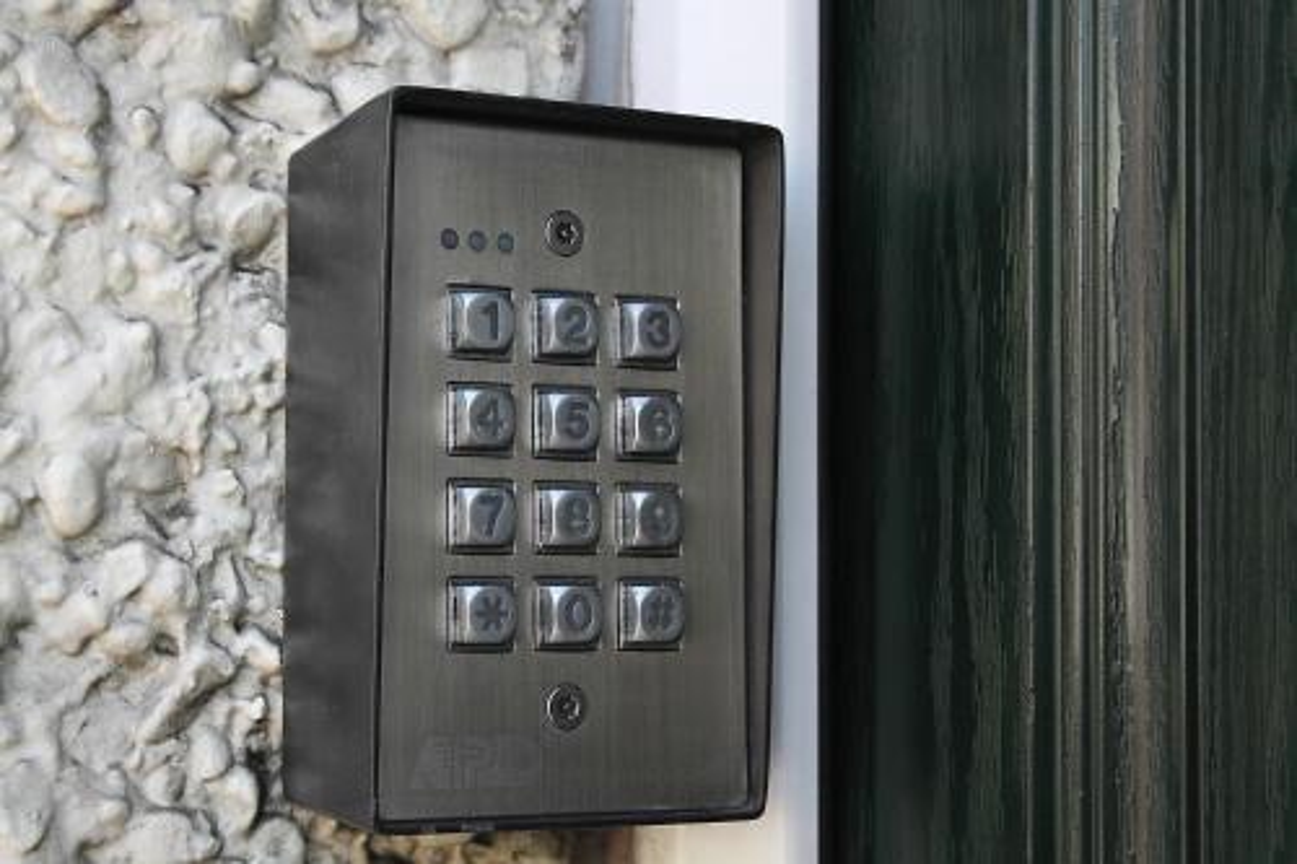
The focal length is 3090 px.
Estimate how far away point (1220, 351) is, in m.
0.52
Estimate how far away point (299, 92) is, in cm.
58.8
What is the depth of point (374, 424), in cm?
53.2
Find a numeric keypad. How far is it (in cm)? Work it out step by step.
Pixel: (577, 483)
Edges: (561, 291), (571, 649)
Size in pixels = sqrt((571 - 561)^2 + (649 - 291)^2) = 358 px
Physical size: about 6.3 cm
Depth = focal length * physical size / size in pixels = 3090 * 6.3 / 358 = 54.4 cm
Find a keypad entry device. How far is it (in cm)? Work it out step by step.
Pixel: (530, 463)
Edges: (520, 821), (540, 105)
Size in pixels = sqrt((540 - 520)^2 + (821 - 105)^2) = 716 px
Physical size: about 12.6 cm
Depth = focal length * physical size / size in pixels = 3090 * 12.6 / 716 = 54.4 cm
